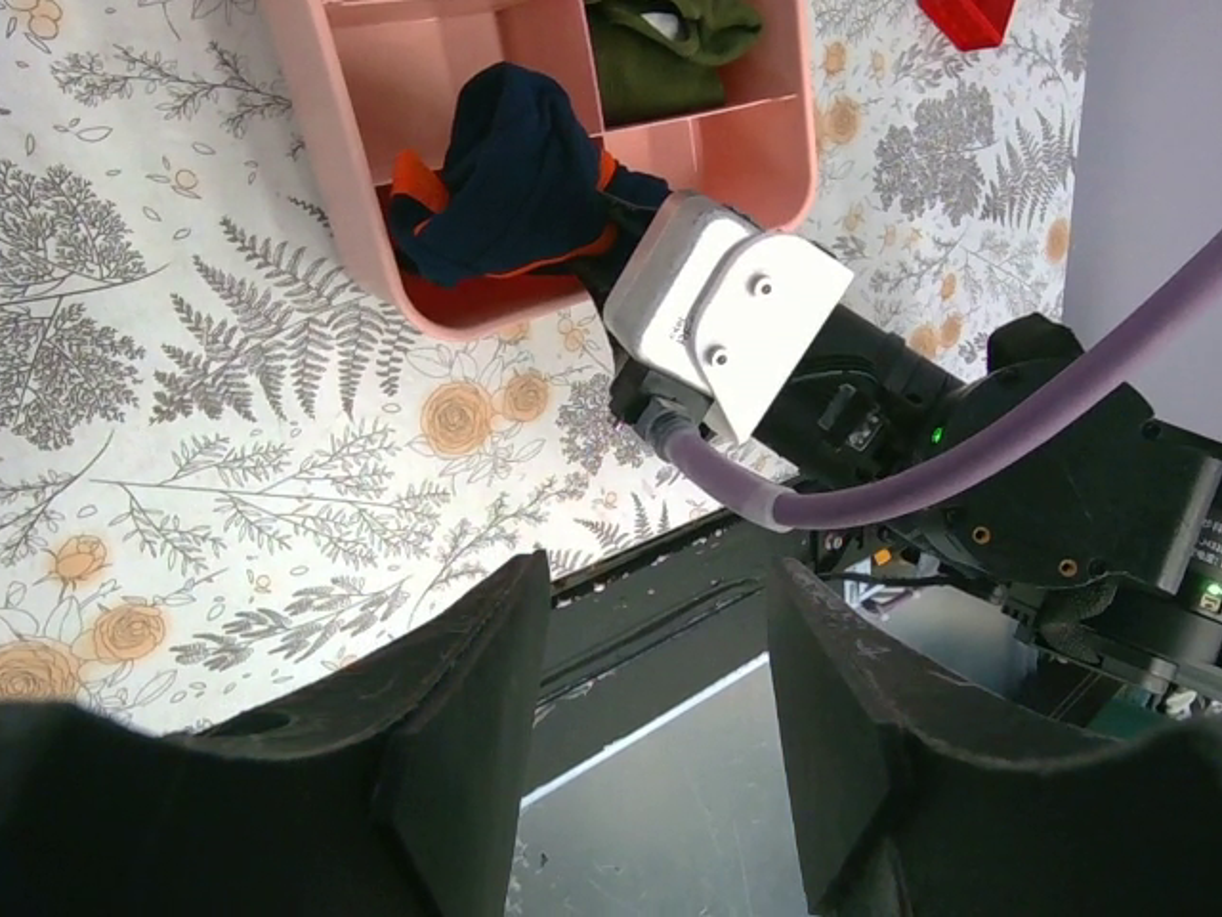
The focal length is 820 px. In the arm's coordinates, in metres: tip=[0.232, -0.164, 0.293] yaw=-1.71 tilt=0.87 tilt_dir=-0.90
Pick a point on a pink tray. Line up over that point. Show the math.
Pink tray: at (379, 56)
Where the gripper would land: (253, 369)
Error right in the image: about 0.067 m
Error up in the image: about 0.133 m
Image right, in the arm's axes = (cos(yaw), sin(yaw)) = (cos(-1.71), sin(-1.71)) = (-0.139, -0.990)
Image up, in the arm's axes = (-sin(yaw), cos(yaw)) = (0.990, -0.139)
Move = error right * image right + error up * image up = 0.067 * (-0.139, -0.990) + 0.133 * (0.990, -0.139) = (0.122, -0.085) m
Target = tip + move = (0.232, -0.164) + (0.122, -0.085) = (0.354, -0.249) m
Distance to move = sqrt(0.122^2 + (-0.085)^2) = 0.149 m
Already lined up (within 0.02 m)? 0.149 >= 0.02, so no
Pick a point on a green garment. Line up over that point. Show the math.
Green garment: at (659, 67)
Where the gripper would land: (253, 369)
Error right in the image: about 0.181 m
Error up in the image: about 0.132 m
Image right, in the arm's axes = (cos(yaw), sin(yaw)) = (cos(-1.71), sin(-1.71)) = (-0.139, -0.990)
Image up, in the arm's axes = (-sin(yaw), cos(yaw)) = (0.990, -0.139)
Move = error right * image right + error up * image up = 0.181 * (-0.139, -0.990) + 0.132 * (0.990, -0.139) = (0.106, -0.198) m
Target = tip + move = (0.232, -0.164) + (0.106, -0.198) = (0.338, -0.362) m
Distance to move = sqrt(0.106^2 + (-0.198)^2) = 0.225 m
Already lined up (within 0.02 m)? 0.225 >= 0.02, so no
